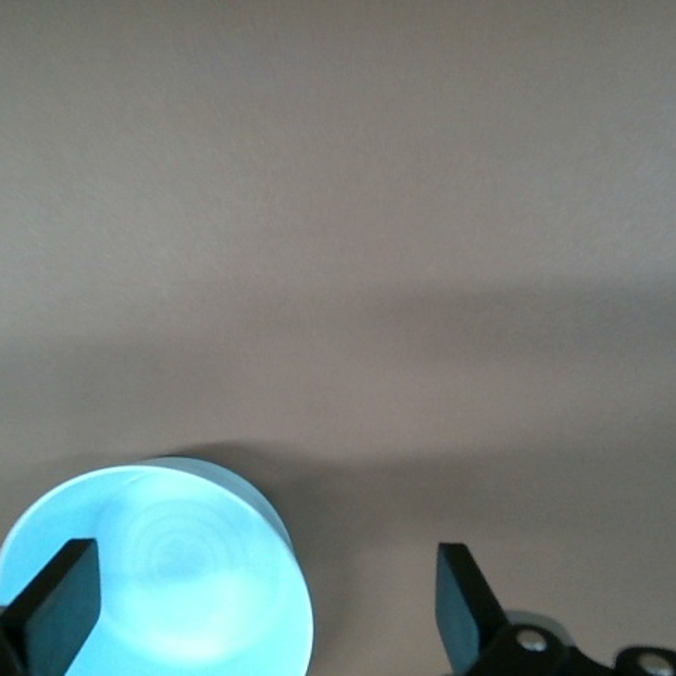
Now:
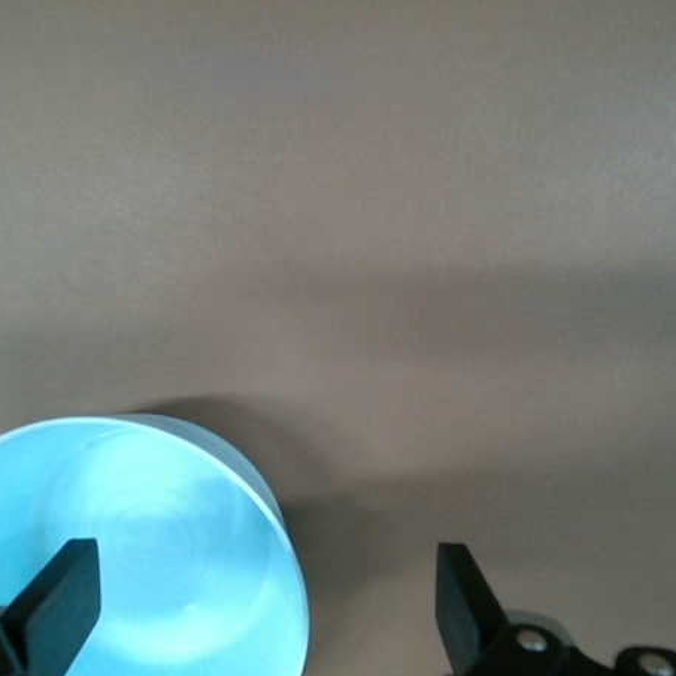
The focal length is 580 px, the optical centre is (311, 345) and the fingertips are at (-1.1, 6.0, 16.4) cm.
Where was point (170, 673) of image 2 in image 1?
[196, 675]
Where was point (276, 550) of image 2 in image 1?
[285, 565]
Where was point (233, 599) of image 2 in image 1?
[249, 608]
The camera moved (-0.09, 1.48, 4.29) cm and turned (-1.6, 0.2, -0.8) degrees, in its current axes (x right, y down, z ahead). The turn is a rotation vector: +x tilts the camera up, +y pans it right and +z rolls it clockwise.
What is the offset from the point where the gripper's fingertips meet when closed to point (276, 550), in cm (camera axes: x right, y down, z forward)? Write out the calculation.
Match in image 1: (285, 565)
Lens distortion: small
With the camera's turn undone = (285, 565) rotated by (1.6, -0.2, 0.8) degrees = (280, 546)
Shift in x = 280 - 276 = 4 px, too small to triangulate
Depth ~ 19.8 cm
Right of the camera = (x - centre x) * depth / focal length = (276 - 311) * 19.8 / 580 = -1.2 cm
Down from the camera = (y - centre y) * depth / focal length = (550 - 345) * 19.8 / 580 = 7.0 cm
Offset = (right, down, depth) - fingertips = (-1.2, 7.0, 19.8) - (-1.1, 6.0, 16.4) = (-0.1, 1.0, 3.4) cm
Would the fingertips close on that exact spot? no
